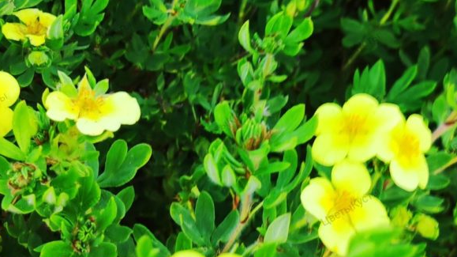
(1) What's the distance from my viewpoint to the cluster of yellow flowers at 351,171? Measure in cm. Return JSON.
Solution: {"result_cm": 26}
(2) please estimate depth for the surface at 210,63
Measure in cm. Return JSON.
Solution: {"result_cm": 38}
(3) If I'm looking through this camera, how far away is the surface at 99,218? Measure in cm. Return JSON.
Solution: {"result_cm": 27}
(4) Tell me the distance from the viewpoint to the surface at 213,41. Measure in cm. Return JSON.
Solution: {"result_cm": 38}
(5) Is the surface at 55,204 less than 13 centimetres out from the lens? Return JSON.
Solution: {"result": false}
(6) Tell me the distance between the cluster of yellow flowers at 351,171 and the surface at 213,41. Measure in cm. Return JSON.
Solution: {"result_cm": 13}
